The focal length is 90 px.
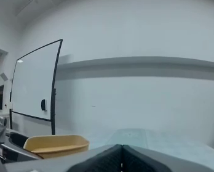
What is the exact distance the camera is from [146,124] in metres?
0.877

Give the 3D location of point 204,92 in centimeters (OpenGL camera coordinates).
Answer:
(110.8, -3.9, -72.3)

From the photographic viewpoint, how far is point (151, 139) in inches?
22.98

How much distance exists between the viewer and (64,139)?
279 millimetres

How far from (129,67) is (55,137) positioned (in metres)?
0.987

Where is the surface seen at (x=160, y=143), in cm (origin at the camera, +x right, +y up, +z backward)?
(35.9, -39.1, -49.7)

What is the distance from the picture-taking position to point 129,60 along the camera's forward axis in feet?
3.242

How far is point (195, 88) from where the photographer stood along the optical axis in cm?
77.2

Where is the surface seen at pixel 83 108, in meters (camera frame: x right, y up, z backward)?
(-0.302, -0.280, -1.143)

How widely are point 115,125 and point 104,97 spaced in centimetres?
34.4

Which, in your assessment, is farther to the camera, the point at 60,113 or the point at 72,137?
the point at 60,113

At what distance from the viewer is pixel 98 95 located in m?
1.113

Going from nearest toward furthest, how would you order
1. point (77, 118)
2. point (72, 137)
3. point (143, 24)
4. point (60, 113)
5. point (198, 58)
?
1. point (72, 137)
2. point (198, 58)
3. point (143, 24)
4. point (77, 118)
5. point (60, 113)

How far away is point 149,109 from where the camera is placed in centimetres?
89.9

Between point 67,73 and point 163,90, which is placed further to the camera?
point 67,73

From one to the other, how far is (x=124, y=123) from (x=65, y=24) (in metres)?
1.717

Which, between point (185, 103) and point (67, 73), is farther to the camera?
point (67, 73)

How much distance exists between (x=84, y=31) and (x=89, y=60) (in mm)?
483

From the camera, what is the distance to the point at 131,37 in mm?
961

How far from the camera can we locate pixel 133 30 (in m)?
0.976

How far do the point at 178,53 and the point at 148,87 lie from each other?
19.26 inches

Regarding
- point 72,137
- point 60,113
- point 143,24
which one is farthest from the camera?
point 60,113

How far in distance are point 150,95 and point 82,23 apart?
4.405 feet
